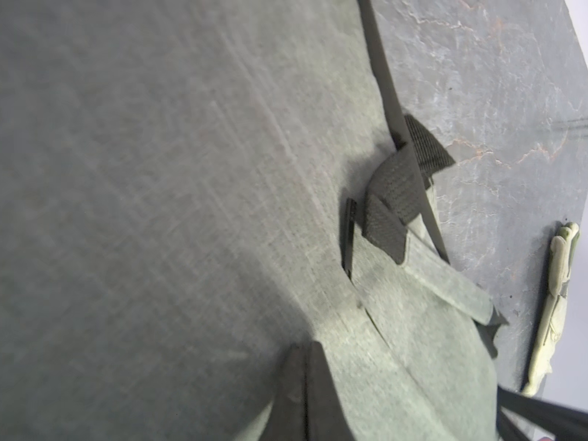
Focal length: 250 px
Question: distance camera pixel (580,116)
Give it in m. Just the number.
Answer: 0.37

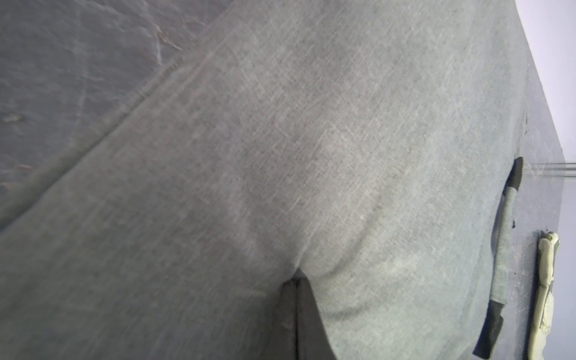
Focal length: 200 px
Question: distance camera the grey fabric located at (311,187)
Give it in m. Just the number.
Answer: 0.09

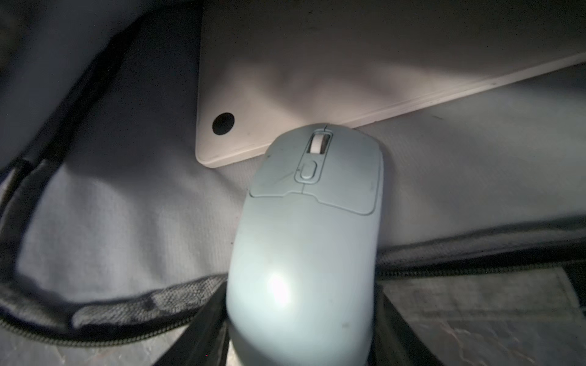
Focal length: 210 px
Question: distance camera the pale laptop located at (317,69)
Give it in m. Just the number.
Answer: 0.13

